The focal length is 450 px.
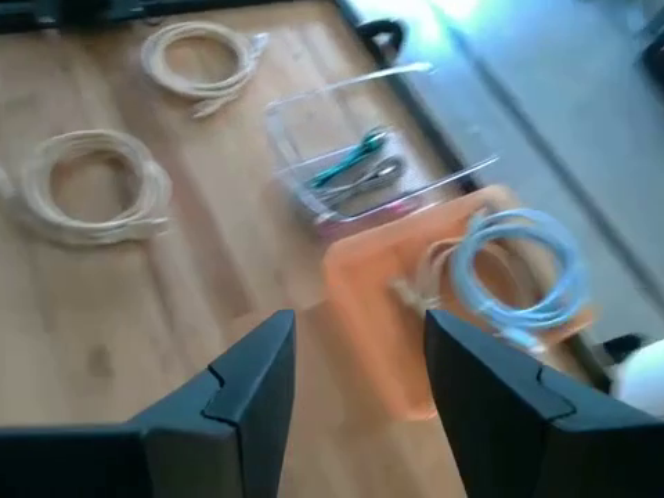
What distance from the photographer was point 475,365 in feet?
0.257

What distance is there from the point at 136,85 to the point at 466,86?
6.118ft

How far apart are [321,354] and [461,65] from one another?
208.0 centimetres

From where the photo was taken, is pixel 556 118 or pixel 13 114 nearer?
pixel 13 114

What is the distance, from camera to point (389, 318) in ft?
1.654

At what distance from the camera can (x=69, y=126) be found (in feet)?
1.701

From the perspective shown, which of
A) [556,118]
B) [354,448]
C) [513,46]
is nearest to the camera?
[354,448]

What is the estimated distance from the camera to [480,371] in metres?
0.076

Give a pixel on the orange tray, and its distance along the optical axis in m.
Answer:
(399, 325), 0.503 m

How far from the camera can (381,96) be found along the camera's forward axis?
2.202 feet

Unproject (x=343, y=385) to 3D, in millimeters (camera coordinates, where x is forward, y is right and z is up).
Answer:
(461, 12, -140)

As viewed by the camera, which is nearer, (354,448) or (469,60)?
(354,448)

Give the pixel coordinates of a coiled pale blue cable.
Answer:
(516, 277)

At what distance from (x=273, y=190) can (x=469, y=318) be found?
276 mm

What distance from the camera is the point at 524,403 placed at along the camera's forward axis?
0.064m

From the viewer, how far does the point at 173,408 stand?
0.061 m

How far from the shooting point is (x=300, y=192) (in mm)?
552

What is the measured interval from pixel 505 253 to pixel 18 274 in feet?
1.768

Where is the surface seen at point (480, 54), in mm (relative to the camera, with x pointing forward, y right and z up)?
(2252, 746, 976)
